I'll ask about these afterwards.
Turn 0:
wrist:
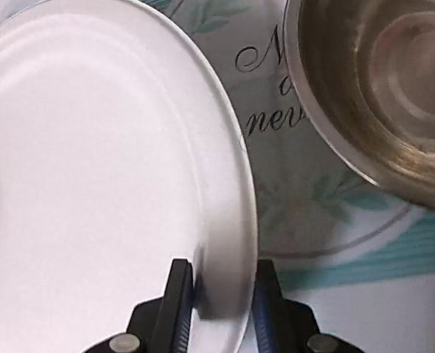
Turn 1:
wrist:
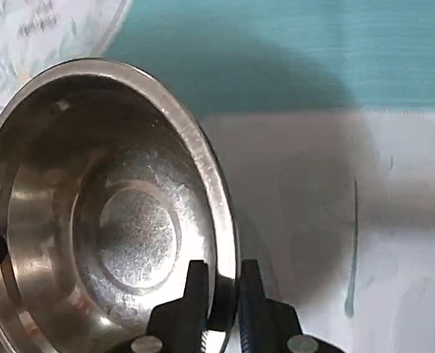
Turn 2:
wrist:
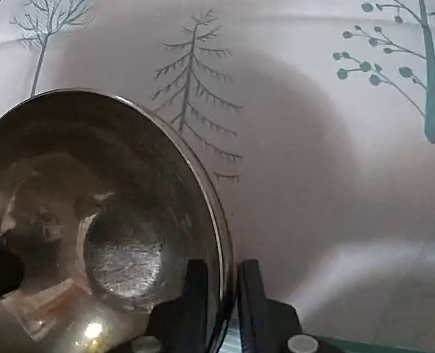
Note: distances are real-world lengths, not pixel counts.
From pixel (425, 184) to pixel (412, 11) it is eight centimetres.
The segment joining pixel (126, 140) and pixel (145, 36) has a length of nine centimetres.
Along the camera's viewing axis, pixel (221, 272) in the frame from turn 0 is twelve centimetres out.
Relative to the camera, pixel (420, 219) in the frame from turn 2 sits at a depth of fourteen centimetres.
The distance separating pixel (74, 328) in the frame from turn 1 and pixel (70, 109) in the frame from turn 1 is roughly eleven centimetres.
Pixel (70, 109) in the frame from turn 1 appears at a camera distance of sixteen centimetres.
